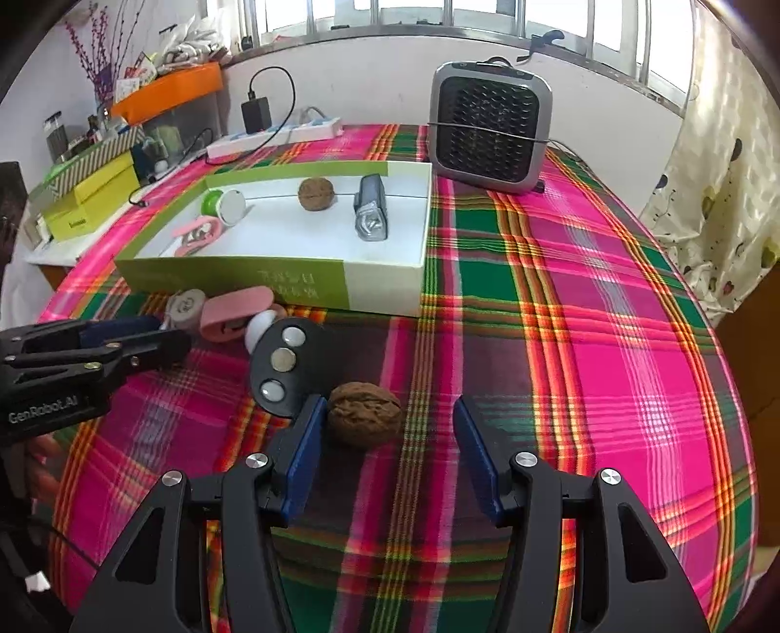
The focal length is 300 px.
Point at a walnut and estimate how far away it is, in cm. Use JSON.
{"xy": [365, 414], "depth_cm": 10.5}
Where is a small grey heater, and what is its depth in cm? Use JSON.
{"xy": [490, 126], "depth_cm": 21.6}
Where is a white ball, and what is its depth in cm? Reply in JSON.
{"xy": [258, 328], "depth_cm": 13.1}
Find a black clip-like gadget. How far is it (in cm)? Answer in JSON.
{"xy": [282, 365], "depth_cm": 11.7}
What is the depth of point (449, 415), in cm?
12.7
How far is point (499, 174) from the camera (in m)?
0.24
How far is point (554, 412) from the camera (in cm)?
12.4
